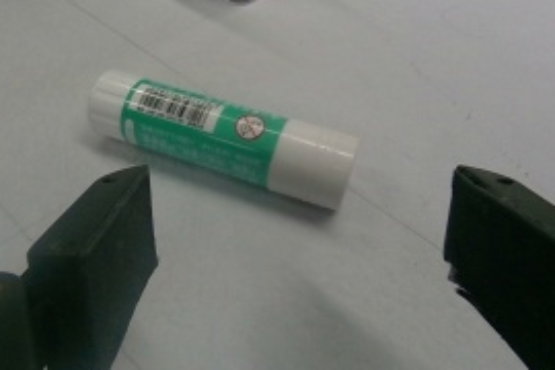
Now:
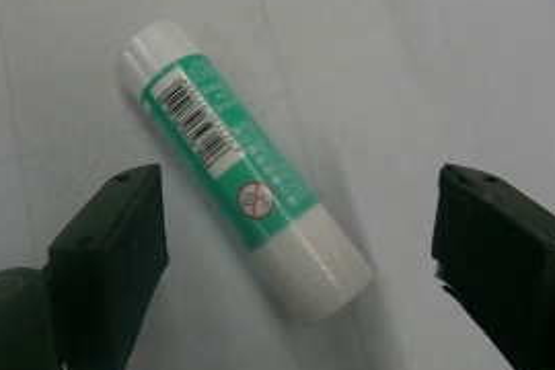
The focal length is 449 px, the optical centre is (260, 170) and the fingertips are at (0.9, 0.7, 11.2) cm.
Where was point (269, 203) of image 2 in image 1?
[260, 124]
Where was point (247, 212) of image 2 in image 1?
[248, 137]
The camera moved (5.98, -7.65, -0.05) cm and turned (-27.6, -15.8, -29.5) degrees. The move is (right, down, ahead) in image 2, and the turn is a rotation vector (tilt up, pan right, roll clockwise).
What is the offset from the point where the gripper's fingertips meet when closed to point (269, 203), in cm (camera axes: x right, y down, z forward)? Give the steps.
Same point in image 1: (260, 124)
Lens distortion: small
Corrected for the turn = (260, 124) rotated by (27.6, 15.8, 29.5) degrees = (490, -81)
Disparity in y = -81 - 203 = -284 px
Pixels from centre = -81 - 170 = -251 px
Depth = (focal length * move down - pixels from centre * move ahead) / disparity = (449 * (-7.65) - (-251) * (-0.05)) / (-284) = (-3434.85 - 12.55) / (-284) = -3447.4 / (-284) = 12.1 cm
Right of the camera = (x - centre x) * depth / focal length = (269 - 260) * 12.1 / 449 = 0.2 cm
Down from the camera = (y - centre y) * depth / focal length = (203 - 170) * 12.1 / 449 = 0.9 cm
Offset = (right, down, depth) - fingertips = (0.2, 0.9, 12.1) - (0.9, 0.7, 11.2) = (-0.7, 0.2, 0.9) cm
Between the fingers? maybe
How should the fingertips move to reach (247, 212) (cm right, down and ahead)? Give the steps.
Same point in image 1: (248, 137)
Lens distortion: small
Corrected for the turn = (248, 137) rotated by (27.6, 15.8, 29.5) degrees = (466, -71)
Disparity in y = -71 - 212 = -283 px
Pixels from centre = -71 - 170 = -241 px
Depth = (focal length * move down - pixels from centre * move ahead) / disparity = (449 * (-7.65) - (-241) * (-0.05)) / (-283) = (-3434.85 - 12.05) / (-283) = -3446.9 / (-283) = 12.2 cm
Right of the camera = (x - centre x) * depth / focal length = (247 - 260) * 12.2 / 449 = -0.4 cm
Down from the camera = (y - centre y) * depth / focal length = (212 - 170) * 12.2 / 449 = 1.1 cm
Offset = (right, down, depth) - fingertips = (-0.4, 1.1, 12.2) - (0.9, 0.7, 11.2) = (-1.3, 0.4, 1.0) cm
Between the fingers? maybe
